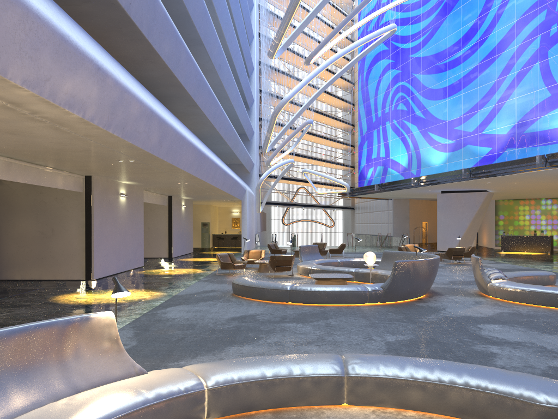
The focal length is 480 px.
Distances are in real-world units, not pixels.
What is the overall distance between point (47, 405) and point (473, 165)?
2692 cm

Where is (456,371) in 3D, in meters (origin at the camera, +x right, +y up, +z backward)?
(1.66, -1.36, -4.50)

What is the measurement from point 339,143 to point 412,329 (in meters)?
50.6

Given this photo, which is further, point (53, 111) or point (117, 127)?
point (117, 127)

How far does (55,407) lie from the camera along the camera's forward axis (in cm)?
361

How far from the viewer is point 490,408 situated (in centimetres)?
416

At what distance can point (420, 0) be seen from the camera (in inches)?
1264

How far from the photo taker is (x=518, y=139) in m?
23.8

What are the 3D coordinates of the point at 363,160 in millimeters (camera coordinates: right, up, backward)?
(7053, 5514, -40459)

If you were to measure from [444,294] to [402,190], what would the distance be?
22427mm

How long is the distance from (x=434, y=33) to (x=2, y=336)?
1269 inches

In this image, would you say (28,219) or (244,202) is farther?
(244,202)

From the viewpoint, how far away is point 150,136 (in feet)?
34.8

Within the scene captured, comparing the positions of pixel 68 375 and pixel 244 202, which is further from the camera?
pixel 244 202

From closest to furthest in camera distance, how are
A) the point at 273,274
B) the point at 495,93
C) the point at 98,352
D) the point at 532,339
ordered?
the point at 98,352 < the point at 532,339 < the point at 273,274 < the point at 495,93

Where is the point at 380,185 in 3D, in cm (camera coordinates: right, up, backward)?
(720, 285, -3423)

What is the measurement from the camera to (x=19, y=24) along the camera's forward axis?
5.29m

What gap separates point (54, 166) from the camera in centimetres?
1356

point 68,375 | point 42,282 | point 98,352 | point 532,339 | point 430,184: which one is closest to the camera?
point 68,375

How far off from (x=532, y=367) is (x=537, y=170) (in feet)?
59.9

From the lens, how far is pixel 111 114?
8391 mm

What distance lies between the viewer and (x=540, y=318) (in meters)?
9.16

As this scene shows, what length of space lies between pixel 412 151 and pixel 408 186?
3.78 metres
